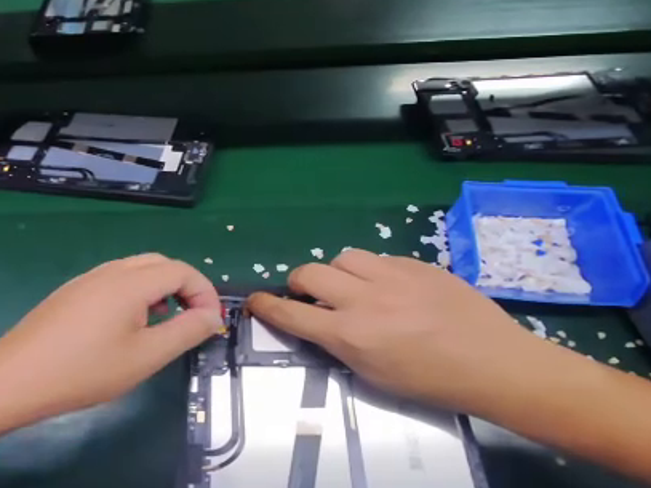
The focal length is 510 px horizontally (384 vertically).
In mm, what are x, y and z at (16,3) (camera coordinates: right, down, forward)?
(-471, -495, 686)

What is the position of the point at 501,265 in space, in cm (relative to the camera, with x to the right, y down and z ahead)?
(15.3, 2.6, 52.6)

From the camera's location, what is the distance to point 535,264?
0.532m

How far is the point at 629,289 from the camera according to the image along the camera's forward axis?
1.569 ft

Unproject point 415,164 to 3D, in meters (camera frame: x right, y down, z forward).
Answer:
(0.091, -0.113, 0.592)

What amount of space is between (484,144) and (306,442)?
0.459 m

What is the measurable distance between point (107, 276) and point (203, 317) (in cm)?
5.9

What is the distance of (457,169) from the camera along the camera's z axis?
23.46 inches

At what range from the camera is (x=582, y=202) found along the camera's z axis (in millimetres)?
537

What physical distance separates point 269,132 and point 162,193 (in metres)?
0.161

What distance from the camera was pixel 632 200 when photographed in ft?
2.042

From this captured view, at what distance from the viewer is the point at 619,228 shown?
0.501 meters

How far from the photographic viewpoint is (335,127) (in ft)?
1.993

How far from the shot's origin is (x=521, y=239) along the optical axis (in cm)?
54.9

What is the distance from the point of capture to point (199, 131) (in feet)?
1.845
